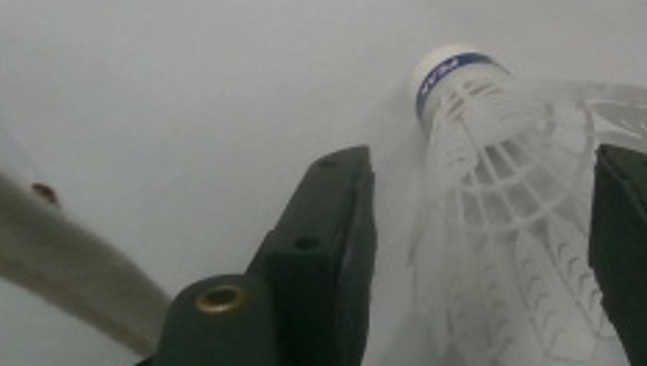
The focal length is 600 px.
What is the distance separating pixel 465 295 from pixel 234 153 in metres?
0.07

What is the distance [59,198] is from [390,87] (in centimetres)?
9.4

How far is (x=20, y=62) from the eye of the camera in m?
0.20

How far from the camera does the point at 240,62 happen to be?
19.5cm

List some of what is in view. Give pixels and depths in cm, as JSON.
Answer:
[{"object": "white plastic shuttlecock", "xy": [503, 201], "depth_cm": 14.7}]

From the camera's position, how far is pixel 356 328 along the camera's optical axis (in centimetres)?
8.6

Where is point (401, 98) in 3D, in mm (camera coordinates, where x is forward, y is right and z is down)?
(178, 24, -25)

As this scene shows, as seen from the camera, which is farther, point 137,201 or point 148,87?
point 148,87

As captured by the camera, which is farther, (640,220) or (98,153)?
(98,153)

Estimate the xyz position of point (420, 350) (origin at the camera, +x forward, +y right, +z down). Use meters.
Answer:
(0.129, 0.021, 0.036)

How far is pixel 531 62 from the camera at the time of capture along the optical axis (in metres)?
0.18

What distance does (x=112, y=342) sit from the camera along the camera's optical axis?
0.14 metres

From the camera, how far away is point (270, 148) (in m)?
0.17

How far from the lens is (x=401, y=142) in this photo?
6.58 inches

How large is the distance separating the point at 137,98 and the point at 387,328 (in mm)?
105

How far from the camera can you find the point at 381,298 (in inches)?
5.43

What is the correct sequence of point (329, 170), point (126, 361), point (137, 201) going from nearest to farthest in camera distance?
1. point (329, 170)
2. point (126, 361)
3. point (137, 201)

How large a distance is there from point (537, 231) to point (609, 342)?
0.03m
